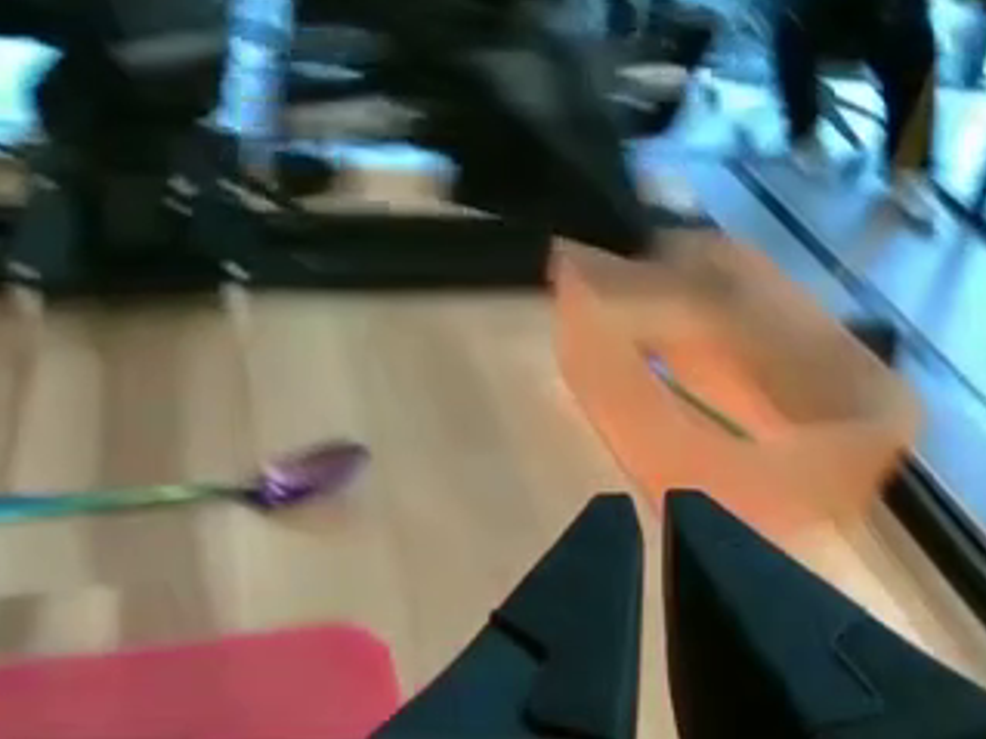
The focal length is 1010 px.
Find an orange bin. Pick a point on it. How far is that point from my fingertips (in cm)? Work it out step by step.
Where the fingertips would meet: at (654, 535), depth ≈ 10.9 cm
Orange bin: at (795, 459), depth ≈ 43.2 cm
Ahead = object depth - fingertip depth = 43.2 - 10.9 = 32.3 cm
Right of the fingertips ≈ 9.2 cm
Down from the fingertips ≈ 2.2 cm
Distance = √(ahead² + right² + down²) = √(32.3² + 9.2² + 2.2²) = 33.7 cm
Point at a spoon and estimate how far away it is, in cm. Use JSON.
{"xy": [313, 471], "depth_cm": 44.2}
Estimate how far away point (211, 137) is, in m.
0.56
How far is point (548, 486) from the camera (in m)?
0.48
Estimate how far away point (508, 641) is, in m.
0.07
